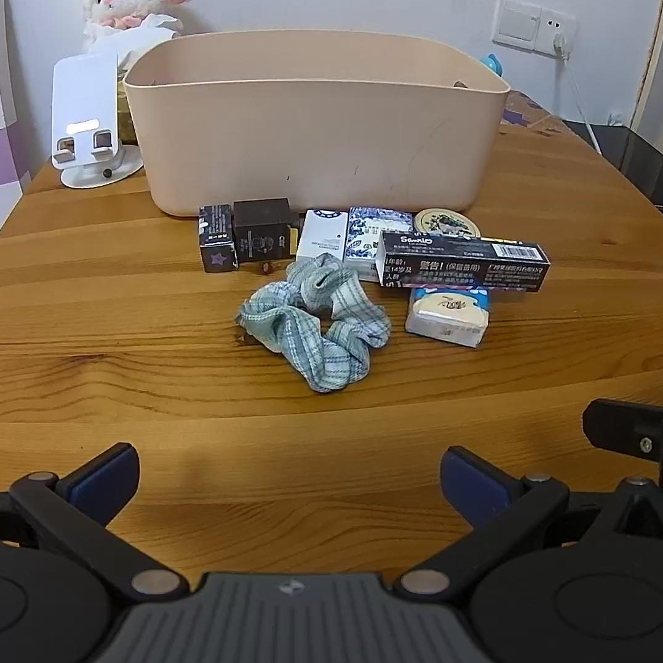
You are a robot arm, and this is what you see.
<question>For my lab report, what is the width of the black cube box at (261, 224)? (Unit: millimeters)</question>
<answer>Roughly 38 mm.</answer>
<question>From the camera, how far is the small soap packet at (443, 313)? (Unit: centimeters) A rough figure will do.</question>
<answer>Roughly 26 cm.</answer>
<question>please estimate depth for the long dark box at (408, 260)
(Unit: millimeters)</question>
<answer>Roughly 260 mm.</answer>
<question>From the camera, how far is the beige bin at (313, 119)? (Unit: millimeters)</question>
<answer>Roughly 281 mm.</answer>
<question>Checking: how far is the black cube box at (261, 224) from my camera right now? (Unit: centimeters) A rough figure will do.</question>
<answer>Roughly 30 cm.</answer>
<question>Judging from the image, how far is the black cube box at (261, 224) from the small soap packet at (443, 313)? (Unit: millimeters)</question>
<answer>Roughly 132 mm.</answer>
